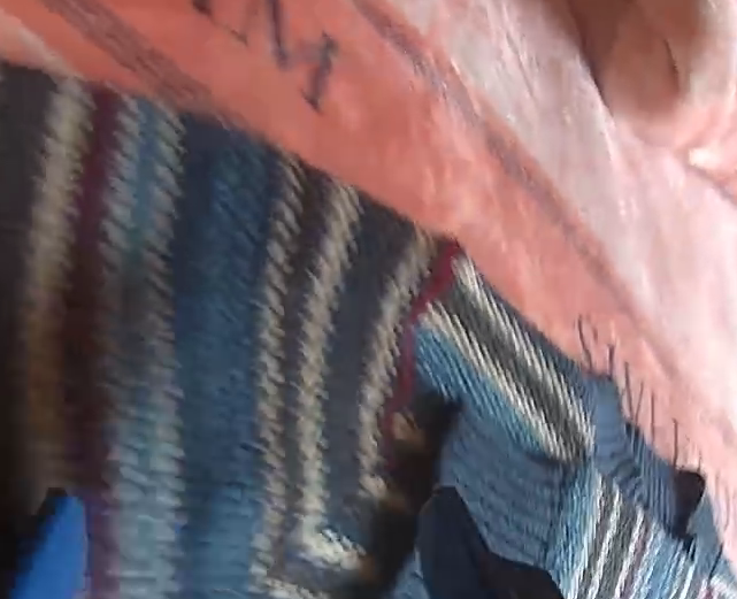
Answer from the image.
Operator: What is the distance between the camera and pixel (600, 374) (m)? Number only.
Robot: 0.333
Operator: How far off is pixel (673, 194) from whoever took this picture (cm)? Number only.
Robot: 52.4
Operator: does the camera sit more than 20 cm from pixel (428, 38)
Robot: Yes
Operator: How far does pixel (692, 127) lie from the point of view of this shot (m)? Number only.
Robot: 0.470
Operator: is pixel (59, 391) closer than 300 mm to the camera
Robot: Yes
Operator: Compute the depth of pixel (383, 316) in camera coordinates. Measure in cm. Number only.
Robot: 21.5
